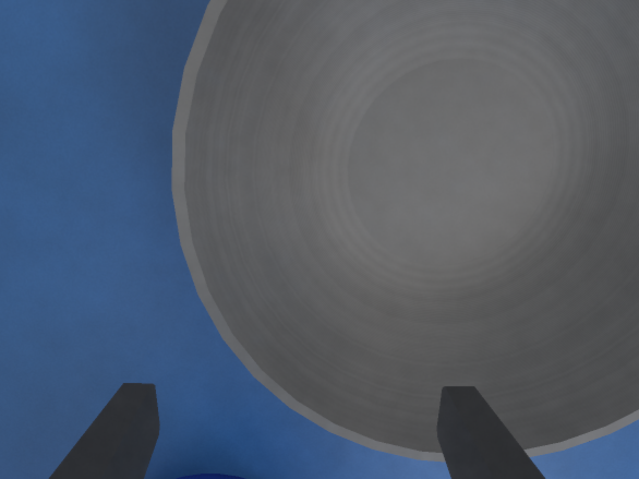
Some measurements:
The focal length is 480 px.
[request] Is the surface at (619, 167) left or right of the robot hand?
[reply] Right
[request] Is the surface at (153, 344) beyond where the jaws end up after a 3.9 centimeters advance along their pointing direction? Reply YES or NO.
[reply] YES
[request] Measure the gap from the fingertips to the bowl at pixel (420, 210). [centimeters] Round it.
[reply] Approximately 8 centimeters
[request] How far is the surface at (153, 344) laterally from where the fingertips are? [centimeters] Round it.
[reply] Left: 5 centimeters
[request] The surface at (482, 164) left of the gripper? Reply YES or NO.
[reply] NO
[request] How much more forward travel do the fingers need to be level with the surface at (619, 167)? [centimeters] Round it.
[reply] Approximately 5 centimeters
